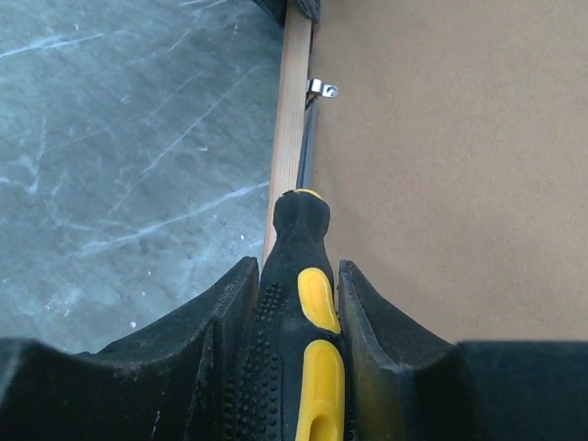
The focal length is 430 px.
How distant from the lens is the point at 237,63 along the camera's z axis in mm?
254

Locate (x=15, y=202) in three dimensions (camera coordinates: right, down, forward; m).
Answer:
(-0.148, -0.010, 0.232)

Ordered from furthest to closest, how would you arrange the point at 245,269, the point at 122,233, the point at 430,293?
the point at 122,233
the point at 430,293
the point at 245,269

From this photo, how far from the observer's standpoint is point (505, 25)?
249mm

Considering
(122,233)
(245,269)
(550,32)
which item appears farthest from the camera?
(550,32)

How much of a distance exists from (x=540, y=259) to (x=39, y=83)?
0.294 meters

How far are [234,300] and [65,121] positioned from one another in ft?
0.644

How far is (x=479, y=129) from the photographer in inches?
9.05

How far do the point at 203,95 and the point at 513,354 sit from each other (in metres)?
0.242

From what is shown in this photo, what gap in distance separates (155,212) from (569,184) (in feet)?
0.732

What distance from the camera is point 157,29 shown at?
0.261 meters

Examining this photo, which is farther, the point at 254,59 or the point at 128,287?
the point at 254,59

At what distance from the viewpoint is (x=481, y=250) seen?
212 mm

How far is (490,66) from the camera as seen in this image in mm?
241

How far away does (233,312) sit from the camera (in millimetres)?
100

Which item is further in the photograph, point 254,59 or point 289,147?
point 254,59

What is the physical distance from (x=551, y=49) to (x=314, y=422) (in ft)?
0.850

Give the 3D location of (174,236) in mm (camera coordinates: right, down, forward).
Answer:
(-62, 8, 226)

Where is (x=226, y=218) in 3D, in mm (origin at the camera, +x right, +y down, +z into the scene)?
(-35, -1, 228)

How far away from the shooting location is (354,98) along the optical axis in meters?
0.236

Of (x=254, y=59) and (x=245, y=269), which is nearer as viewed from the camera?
(x=245, y=269)

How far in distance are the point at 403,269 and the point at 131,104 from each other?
6.97 inches

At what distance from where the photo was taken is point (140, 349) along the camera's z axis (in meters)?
0.073
